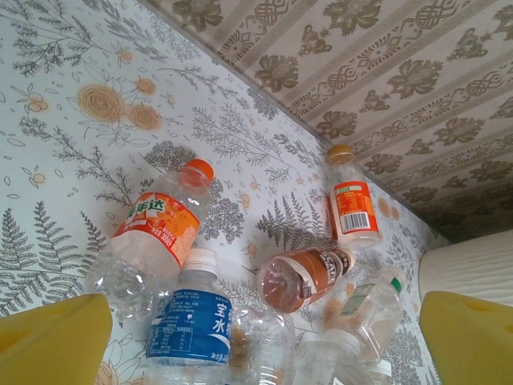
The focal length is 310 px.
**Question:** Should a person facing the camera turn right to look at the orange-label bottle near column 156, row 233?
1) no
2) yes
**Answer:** 2

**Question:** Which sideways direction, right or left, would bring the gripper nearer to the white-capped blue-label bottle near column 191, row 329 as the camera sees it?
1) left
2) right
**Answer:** 1

